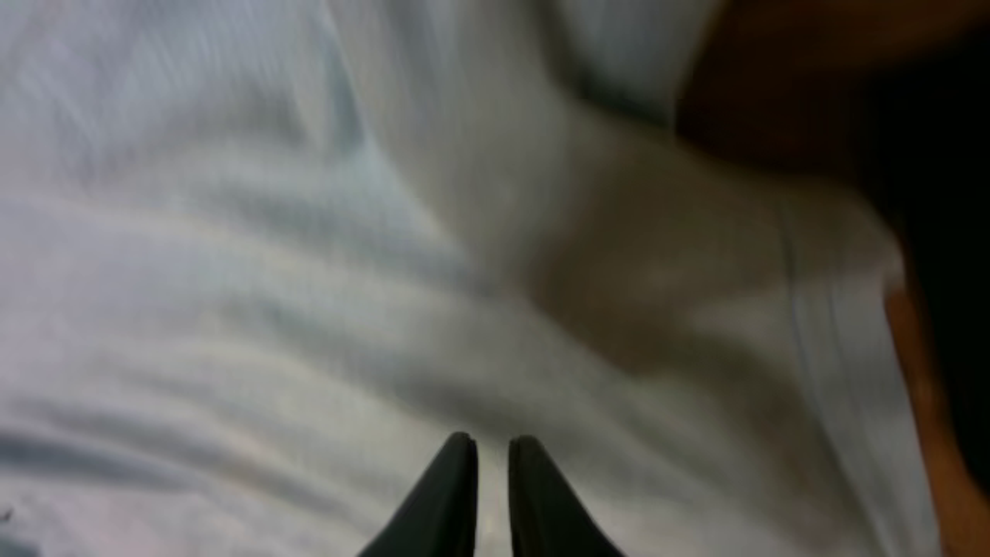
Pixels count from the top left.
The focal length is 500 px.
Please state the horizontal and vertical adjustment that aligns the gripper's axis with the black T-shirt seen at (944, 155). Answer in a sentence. The in-plane displacement from the gripper axis to the black T-shirt seen at (944, 155) amounts to 7.2 centimeters to the right and 5.6 centimeters up.
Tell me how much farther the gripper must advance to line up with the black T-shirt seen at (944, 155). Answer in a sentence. The remaining forward travel before the fingers are even with the black T-shirt seen at (944, 155) is 0.9 centimeters.
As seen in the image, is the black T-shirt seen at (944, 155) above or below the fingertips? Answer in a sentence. The black T-shirt seen at (944, 155) appears above the fingertips in the image.
